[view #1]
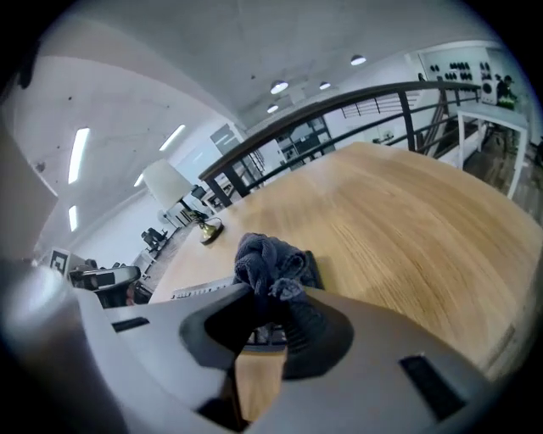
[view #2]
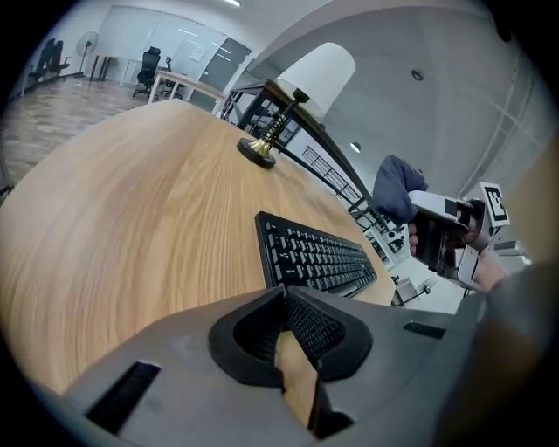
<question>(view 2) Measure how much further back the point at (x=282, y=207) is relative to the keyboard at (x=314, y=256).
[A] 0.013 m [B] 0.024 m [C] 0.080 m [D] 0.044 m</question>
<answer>C</answer>
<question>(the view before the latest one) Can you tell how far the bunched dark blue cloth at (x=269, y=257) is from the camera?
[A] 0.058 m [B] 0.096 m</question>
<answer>B</answer>
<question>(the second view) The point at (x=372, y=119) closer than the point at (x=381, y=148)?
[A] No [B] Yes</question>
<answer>B</answer>
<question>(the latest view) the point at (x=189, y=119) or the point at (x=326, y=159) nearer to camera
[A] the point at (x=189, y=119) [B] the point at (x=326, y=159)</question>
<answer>A</answer>
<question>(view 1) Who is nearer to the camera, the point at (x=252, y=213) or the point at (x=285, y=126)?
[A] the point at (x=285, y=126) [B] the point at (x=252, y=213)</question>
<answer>B</answer>
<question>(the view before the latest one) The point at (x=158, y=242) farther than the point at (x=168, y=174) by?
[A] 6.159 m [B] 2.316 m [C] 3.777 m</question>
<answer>C</answer>
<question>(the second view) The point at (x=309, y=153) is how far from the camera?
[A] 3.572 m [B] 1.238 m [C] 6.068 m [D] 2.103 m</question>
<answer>C</answer>
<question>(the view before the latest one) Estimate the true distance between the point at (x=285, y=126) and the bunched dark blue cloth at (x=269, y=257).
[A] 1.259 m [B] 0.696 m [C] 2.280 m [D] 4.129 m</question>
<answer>B</answer>
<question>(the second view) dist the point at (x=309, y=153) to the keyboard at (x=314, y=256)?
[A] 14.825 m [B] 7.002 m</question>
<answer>B</answer>
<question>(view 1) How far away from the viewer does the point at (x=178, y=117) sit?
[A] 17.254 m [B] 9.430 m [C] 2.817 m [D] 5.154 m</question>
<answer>C</answer>
